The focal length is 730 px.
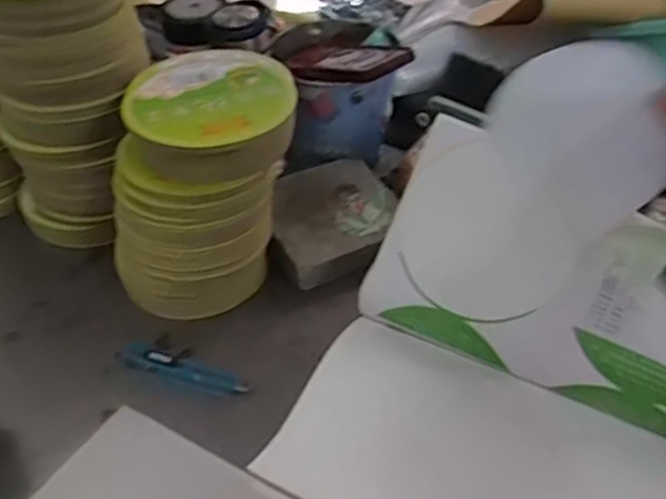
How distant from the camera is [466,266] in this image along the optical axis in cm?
61.6

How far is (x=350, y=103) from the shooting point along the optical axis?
2.556 ft

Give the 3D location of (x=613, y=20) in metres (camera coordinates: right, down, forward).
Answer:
(0.329, -0.269, 0.859)

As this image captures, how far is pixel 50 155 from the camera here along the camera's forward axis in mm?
723

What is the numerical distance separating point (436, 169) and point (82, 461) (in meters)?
0.371

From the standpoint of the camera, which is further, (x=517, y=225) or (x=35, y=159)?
(x=35, y=159)

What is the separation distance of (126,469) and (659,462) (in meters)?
0.415

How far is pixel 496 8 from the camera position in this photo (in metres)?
0.938

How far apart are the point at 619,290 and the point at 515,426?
0.460 feet

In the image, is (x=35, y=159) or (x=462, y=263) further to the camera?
(x=35, y=159)

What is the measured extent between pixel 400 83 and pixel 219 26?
9.77 inches

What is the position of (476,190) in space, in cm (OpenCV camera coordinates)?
(11.9, -4.9, 60.4)

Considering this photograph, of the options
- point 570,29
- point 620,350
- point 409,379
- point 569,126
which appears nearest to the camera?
point 620,350

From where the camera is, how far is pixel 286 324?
2.267ft

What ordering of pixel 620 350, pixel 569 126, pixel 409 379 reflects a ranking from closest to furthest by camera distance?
pixel 620 350 < pixel 409 379 < pixel 569 126

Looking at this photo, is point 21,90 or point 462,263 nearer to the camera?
point 462,263

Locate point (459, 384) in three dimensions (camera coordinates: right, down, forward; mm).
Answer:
(108, 116, 624)

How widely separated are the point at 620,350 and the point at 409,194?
0.700ft

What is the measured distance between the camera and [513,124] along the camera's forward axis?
78.9 cm

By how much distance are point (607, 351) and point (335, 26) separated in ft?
1.702

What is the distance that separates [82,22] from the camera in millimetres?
639

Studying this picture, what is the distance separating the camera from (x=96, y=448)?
22.11 inches

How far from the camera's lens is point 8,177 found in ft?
2.474
